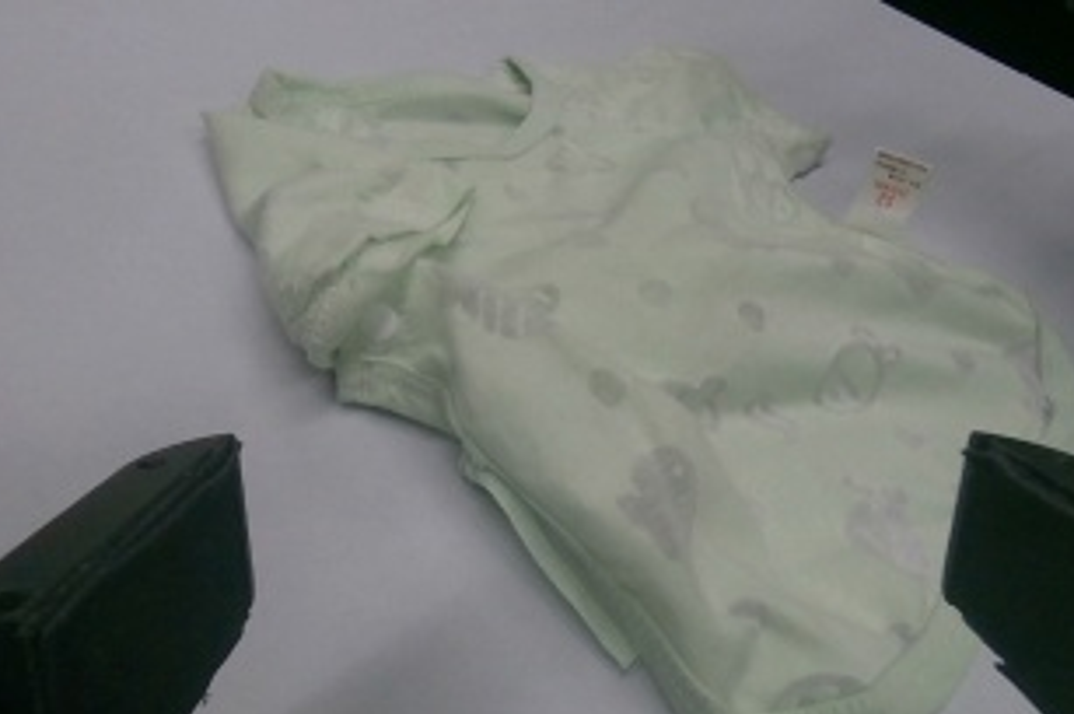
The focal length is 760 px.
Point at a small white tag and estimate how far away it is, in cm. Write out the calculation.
Pixel: (886, 201)
Opposite edges: (866, 183), (916, 208)
Apparent span = √((916 − 866)² + (208 − 183)²) = 56 px
Actual span ≈ 1.8 cm
Depth = focal length × actual span ÷ apparent span = 760 × 1.8 ÷ 56 = 24.4 cm
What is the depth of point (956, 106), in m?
0.387
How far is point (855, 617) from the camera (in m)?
0.167
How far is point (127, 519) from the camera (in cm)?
6.8
